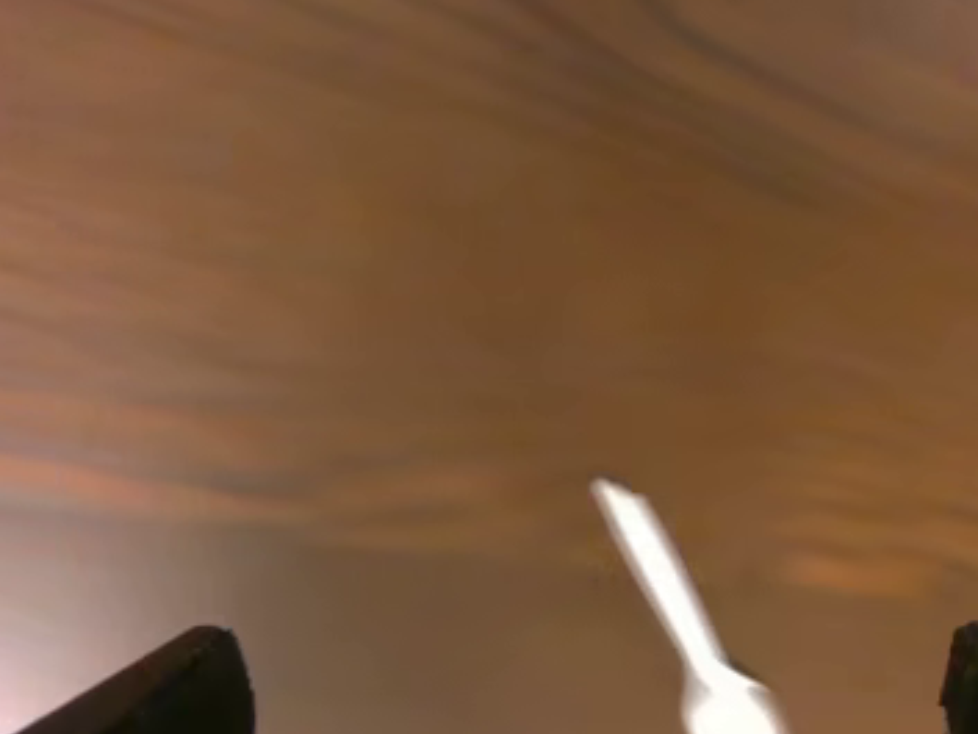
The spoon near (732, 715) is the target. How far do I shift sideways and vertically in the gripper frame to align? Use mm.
Right: 74 mm and down: 269 mm

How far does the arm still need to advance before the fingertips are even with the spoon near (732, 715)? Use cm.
26 cm

